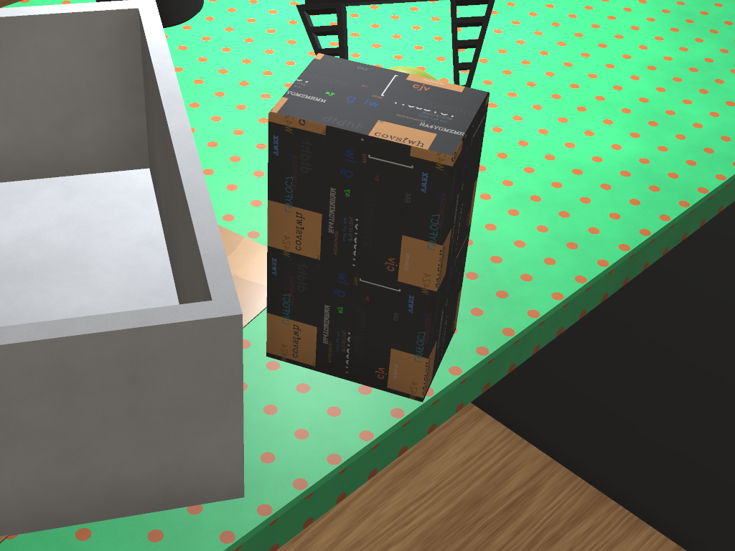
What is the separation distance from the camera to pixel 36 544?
1.815ft

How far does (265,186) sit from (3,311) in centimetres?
19.7

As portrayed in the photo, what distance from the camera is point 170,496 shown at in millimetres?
568

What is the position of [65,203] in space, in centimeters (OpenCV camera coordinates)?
(-19.3, -4.6, 75.5)

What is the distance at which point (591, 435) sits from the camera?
5.773ft

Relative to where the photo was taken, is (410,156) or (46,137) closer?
(410,156)

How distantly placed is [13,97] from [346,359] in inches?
10.86

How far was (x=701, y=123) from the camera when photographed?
0.885 m

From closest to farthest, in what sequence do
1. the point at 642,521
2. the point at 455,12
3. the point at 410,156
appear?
the point at 410,156
the point at 455,12
the point at 642,521

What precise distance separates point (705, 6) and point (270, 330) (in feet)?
1.935

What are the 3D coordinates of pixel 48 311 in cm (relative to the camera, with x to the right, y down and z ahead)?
(-18.2, 2.1, 67.5)

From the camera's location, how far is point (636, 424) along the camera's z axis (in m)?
1.683

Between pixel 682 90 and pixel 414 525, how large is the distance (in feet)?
3.185

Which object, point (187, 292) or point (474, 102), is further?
point (187, 292)

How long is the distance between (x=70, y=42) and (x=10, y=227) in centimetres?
12.0

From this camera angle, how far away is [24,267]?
704mm

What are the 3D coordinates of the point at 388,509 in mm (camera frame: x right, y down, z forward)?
(31, 345, 1750)

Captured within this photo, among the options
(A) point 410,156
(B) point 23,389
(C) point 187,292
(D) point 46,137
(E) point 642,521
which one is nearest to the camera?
(B) point 23,389

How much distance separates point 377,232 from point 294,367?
0.373 feet

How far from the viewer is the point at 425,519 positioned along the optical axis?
1.740m

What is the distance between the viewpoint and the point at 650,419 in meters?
1.658

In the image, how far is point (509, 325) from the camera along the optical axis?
2.277ft

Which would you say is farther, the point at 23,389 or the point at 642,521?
the point at 642,521
